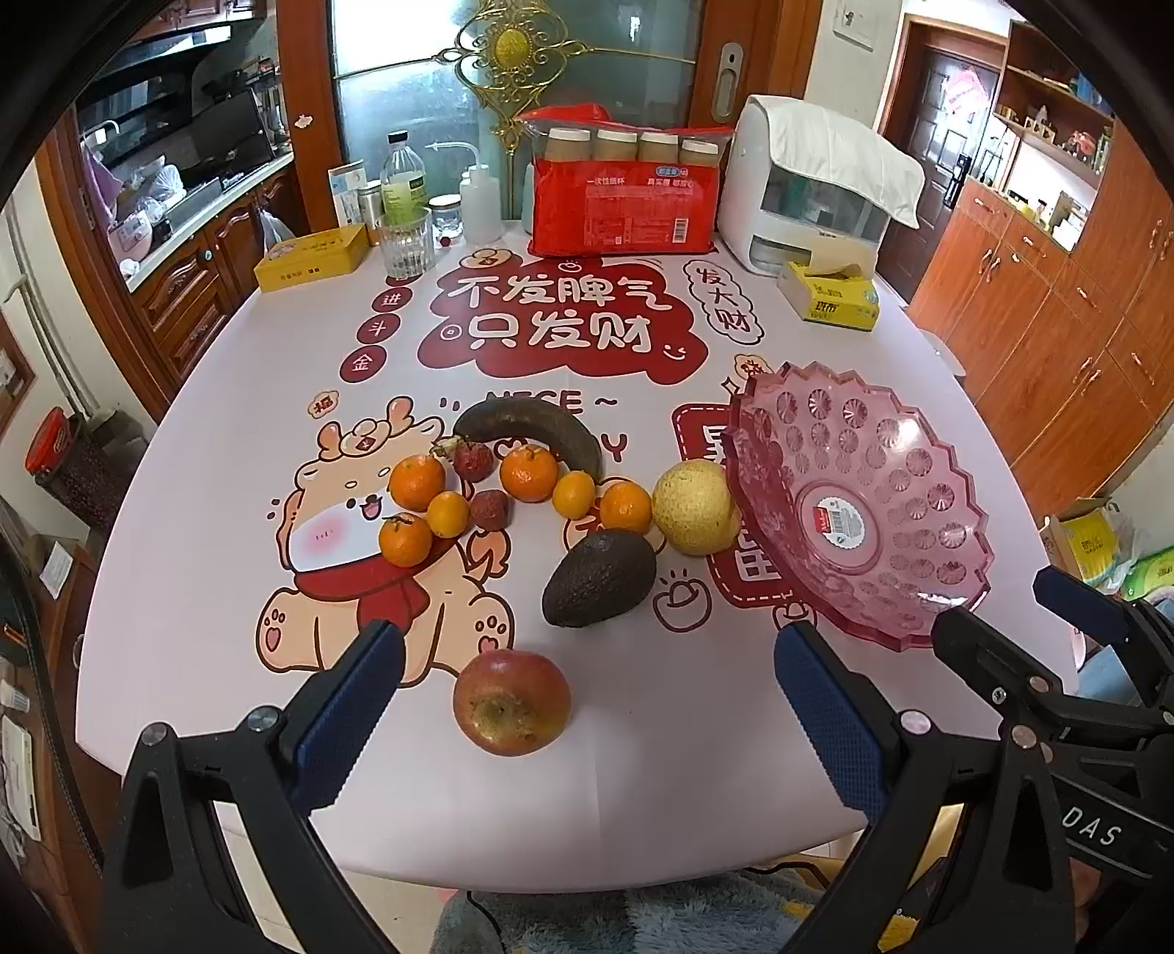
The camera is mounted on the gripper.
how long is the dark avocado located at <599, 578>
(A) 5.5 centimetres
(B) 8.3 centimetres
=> B
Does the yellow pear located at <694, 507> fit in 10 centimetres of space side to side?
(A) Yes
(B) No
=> A
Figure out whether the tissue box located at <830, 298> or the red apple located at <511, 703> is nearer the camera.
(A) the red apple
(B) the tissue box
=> A
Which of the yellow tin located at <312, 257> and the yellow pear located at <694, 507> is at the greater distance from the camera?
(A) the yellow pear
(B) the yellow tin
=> B
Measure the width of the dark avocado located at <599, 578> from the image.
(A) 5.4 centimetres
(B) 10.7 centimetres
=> A
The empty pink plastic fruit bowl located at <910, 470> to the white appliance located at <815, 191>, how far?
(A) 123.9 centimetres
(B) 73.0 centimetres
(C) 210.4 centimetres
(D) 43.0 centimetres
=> D
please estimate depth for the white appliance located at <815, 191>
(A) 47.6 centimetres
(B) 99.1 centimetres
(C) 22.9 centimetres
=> A
